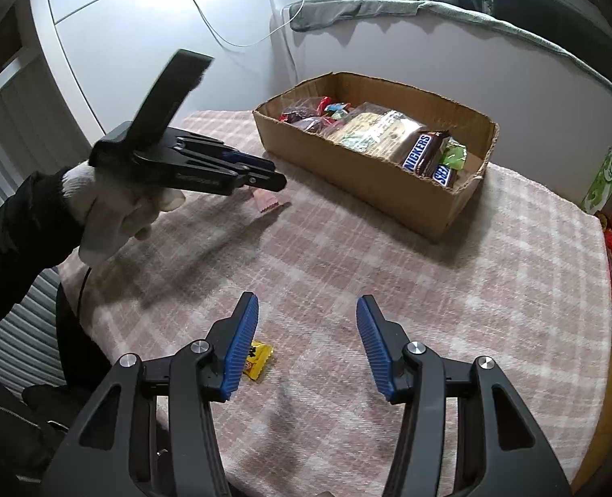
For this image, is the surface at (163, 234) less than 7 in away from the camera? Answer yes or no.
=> No
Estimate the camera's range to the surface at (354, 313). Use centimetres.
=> Estimated at 17.8 cm.
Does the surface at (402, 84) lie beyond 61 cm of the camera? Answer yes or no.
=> No
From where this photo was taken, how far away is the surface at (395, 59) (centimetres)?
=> That's 50.6 cm.
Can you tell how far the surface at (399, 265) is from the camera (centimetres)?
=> Depth: 19.5 cm.
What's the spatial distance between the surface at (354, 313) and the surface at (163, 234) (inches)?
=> Best guess: 8.9 in.
